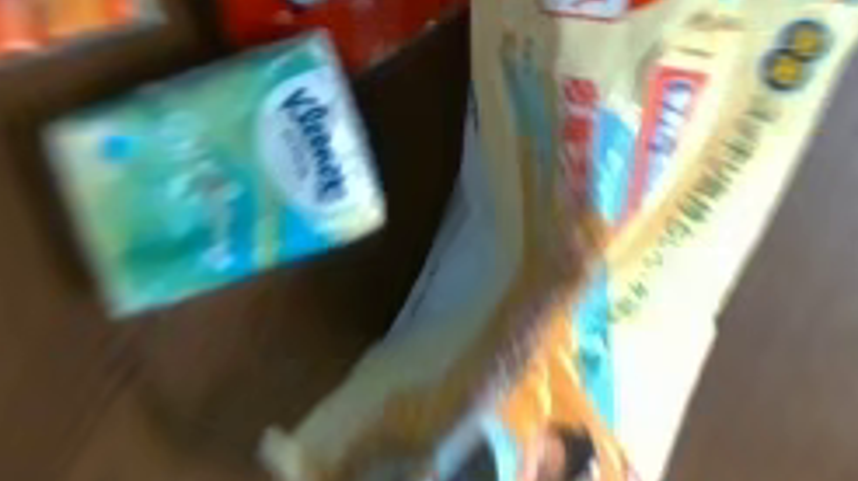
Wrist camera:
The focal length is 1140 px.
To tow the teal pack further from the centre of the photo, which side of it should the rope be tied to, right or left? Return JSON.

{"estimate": "left"}

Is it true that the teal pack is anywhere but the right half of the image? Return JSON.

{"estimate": "yes"}

